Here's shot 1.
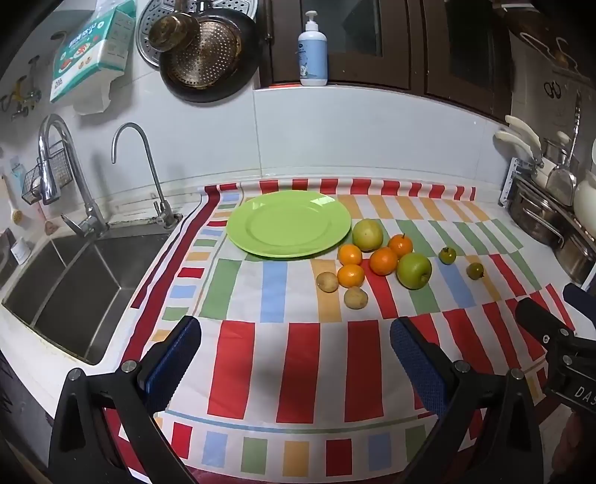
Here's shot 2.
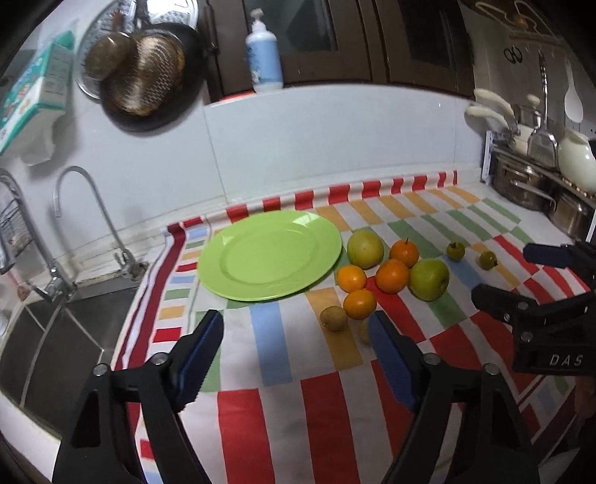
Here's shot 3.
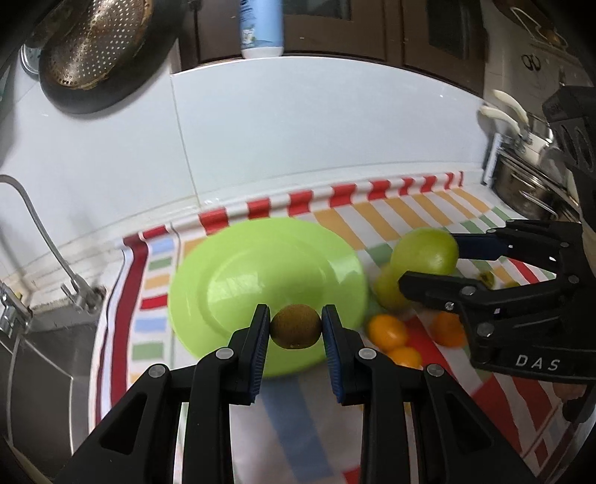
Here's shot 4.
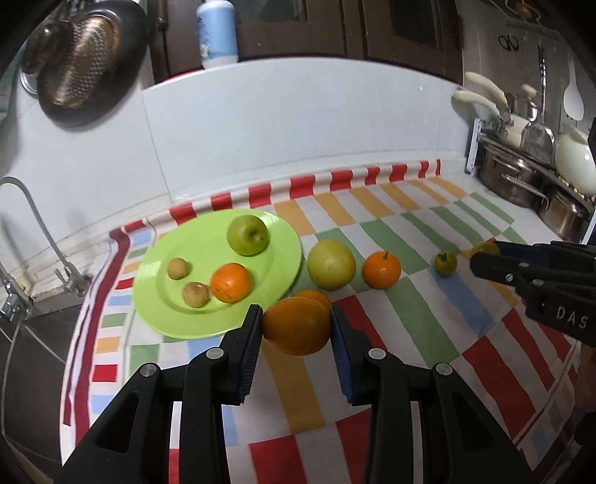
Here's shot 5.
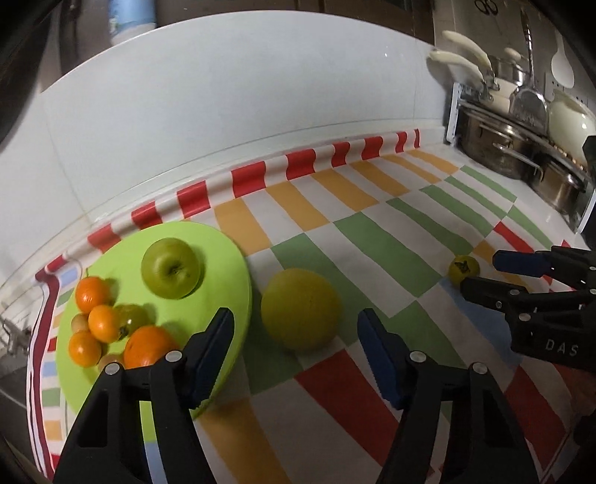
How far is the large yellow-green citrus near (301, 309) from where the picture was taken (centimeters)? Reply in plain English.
The large yellow-green citrus near (301, 309) has a depth from the camera of 11.7 centimeters.
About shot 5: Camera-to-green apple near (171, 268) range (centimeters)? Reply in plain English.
The z-distance from the camera to the green apple near (171, 268) is 15.0 centimeters.
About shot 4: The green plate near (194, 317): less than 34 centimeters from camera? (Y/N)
Y
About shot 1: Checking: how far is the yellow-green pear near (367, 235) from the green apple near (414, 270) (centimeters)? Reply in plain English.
distance from the yellow-green pear near (367, 235) to the green apple near (414, 270) is roughly 9.1 centimeters
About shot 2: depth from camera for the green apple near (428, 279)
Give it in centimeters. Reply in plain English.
From the lens, the green apple near (428, 279) is about 21.4 centimeters away.
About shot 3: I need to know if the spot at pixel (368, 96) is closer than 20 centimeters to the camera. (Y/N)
N
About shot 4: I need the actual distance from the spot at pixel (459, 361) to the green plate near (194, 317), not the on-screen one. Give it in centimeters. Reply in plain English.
The estimated distance from the green plate near (194, 317) to the spot at pixel (459, 361) is 26.0 centimeters.
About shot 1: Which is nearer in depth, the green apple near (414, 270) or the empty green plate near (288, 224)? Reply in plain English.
For the green apple near (414, 270) versus the empty green plate near (288, 224), closer to the camera is the green apple.
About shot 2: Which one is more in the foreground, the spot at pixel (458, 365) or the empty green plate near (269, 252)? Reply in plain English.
Measured from the camera, the closer of the spot at pixel (458, 365) and the empty green plate near (269, 252) is the spot at pixel (458, 365).
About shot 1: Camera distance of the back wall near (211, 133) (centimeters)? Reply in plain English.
The distance from the camera to the back wall near (211, 133) is 44.0 centimeters.
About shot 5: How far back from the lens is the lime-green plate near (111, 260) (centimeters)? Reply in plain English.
The distance from the camera to the lime-green plate near (111, 260) comes out to 19.8 centimeters.
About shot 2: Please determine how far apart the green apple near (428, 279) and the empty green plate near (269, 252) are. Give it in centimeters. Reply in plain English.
The straight-line distance between the green apple near (428, 279) and the empty green plate near (269, 252) is 23.0 centimeters.
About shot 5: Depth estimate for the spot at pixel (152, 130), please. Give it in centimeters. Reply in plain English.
Relative to the camera, the spot at pixel (152, 130) sits at a depth of 19.8 centimeters.
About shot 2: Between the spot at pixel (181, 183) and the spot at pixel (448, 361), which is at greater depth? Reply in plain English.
As for the spot at pixel (181, 183) and the spot at pixel (448, 361), the farther away is the spot at pixel (181, 183).
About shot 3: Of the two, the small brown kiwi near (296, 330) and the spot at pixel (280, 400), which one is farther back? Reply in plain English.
Depth comparison of the small brown kiwi near (296, 330) and the spot at pixel (280, 400): the farther is the spot at pixel (280, 400).
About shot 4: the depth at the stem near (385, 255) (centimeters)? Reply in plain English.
The range from the camera to the stem near (385, 255) is 21.6 centimeters.
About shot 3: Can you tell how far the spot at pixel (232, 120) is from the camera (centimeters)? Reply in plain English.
In camera coordinates, the spot at pixel (232, 120) has a depth of 26.1 centimeters.
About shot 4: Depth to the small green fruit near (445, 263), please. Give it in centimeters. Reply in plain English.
The distance from the camera to the small green fruit near (445, 263) comes out to 22.1 centimeters.
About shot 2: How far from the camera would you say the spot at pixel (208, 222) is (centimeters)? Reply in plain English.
Along the camera's viewing axis, the spot at pixel (208, 222) is 43.8 centimeters out.
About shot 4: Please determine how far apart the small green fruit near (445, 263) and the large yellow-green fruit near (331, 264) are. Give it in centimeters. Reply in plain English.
Measured point to point, the small green fruit near (445, 263) and the large yellow-green fruit near (331, 264) are 13.8 centimeters apart.
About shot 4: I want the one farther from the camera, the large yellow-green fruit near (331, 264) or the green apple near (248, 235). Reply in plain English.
Of the large yellow-green fruit near (331, 264) and the green apple near (248, 235), the one with the larger depth is the green apple.
